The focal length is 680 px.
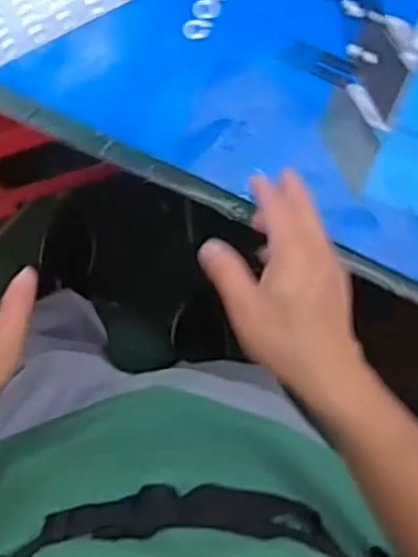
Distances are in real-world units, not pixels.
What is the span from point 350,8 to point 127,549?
0.438m

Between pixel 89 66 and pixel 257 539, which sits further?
pixel 89 66

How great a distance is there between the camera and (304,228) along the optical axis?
448mm

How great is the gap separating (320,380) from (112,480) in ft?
0.424

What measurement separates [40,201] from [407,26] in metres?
0.782

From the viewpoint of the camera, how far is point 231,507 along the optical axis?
38.7 cm

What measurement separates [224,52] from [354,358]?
277 millimetres

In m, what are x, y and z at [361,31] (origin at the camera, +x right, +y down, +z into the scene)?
(0.129, -0.209, 0.565)

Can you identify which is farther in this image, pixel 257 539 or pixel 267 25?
pixel 267 25

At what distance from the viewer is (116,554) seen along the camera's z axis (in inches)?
13.67

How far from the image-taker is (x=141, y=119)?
0.569 meters

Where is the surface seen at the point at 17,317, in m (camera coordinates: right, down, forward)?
(-0.131, 0.026, 0.467)

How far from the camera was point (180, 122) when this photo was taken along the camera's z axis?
571mm

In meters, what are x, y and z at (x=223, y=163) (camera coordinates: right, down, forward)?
(0.012, -0.097, 0.571)

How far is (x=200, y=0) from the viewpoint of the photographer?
553mm

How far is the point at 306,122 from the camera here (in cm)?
57.1

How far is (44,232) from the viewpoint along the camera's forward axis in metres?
1.216

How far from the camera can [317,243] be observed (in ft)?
1.455

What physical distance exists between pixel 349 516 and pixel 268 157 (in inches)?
10.40

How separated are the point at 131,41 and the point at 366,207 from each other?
240 millimetres
